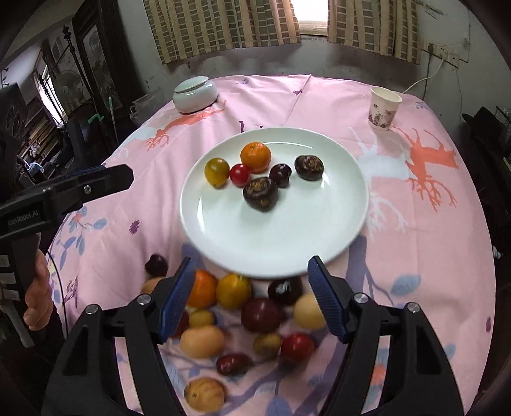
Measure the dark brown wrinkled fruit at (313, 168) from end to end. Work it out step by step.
Actual size ≈ 4.2 cm
Edge pixels: (294, 168), (324, 168)
Apparent size = 324 − 294 = 30 px
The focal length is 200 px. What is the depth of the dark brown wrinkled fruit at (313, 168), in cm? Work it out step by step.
Distance = focal length × actual size / apparent size = 200 × 4.2 / 30 = 28.0 cm
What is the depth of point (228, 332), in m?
0.182
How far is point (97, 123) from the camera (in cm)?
127.5
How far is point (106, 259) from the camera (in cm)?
26.0
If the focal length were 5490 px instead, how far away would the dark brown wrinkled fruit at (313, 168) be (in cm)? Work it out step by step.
Distance = focal length × actual size / apparent size = 5490 × 4.2 / 30 = 768.6 cm
